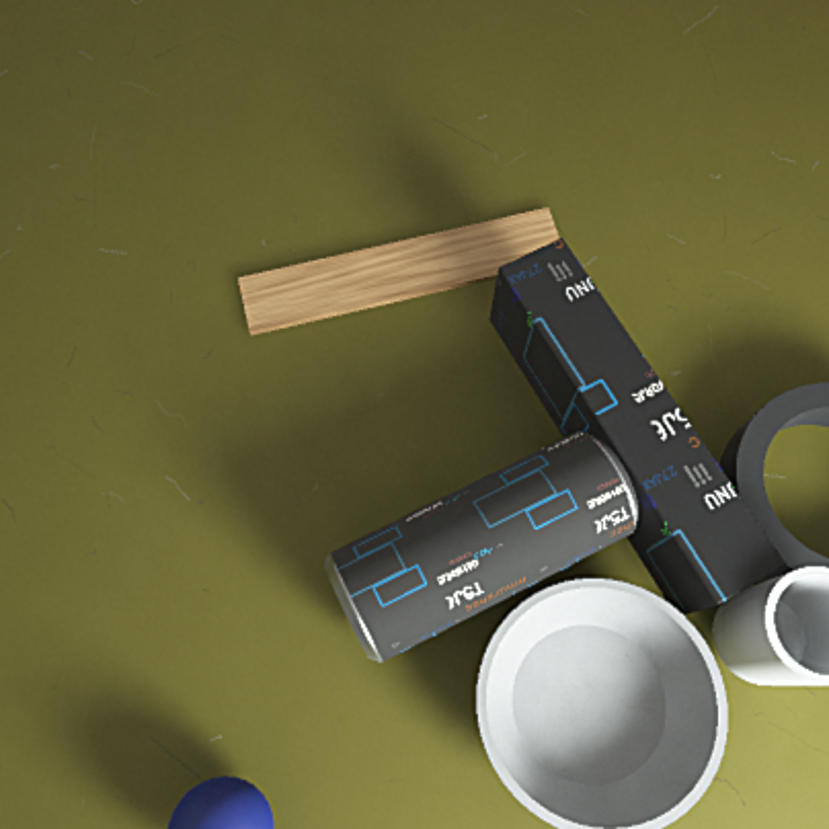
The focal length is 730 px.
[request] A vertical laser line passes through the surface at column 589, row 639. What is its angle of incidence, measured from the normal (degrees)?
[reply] 0
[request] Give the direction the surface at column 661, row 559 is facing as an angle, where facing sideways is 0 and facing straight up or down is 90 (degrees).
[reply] 0
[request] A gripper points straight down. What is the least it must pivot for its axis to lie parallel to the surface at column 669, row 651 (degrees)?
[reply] 33
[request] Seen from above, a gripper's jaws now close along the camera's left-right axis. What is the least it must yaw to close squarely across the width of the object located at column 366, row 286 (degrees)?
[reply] 77
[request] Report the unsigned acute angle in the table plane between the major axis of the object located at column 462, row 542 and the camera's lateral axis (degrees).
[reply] 27
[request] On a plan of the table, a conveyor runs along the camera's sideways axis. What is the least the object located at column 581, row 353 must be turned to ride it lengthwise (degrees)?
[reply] 62
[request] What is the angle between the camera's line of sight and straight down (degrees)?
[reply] 22
